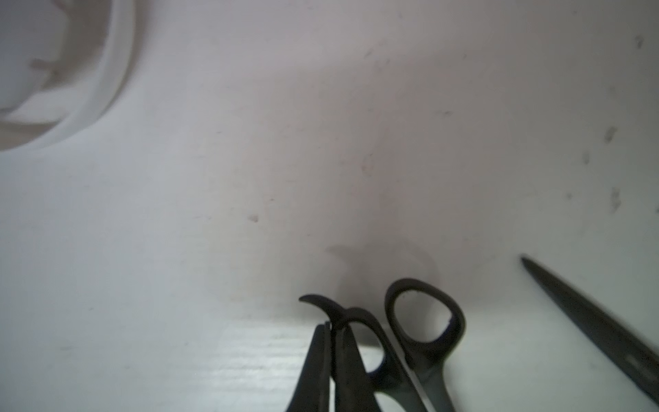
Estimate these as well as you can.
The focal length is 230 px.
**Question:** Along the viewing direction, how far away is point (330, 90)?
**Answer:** 9.8 centimetres

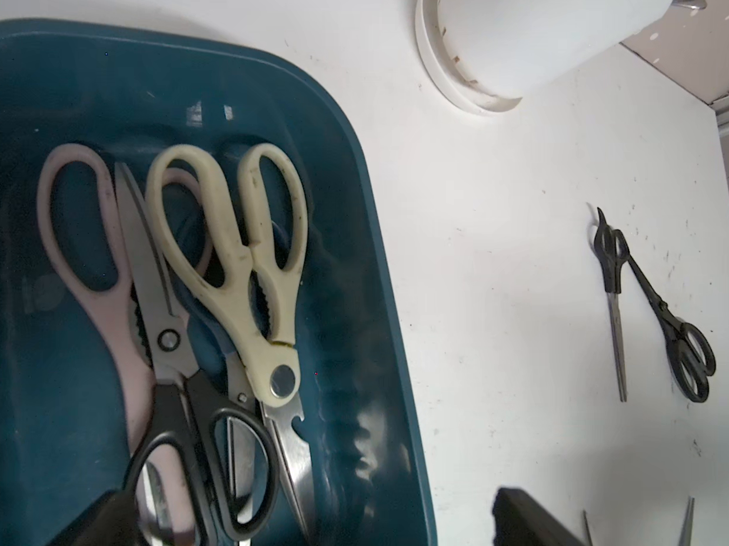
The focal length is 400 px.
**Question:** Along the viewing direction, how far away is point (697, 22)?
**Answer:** 54.7 centimetres

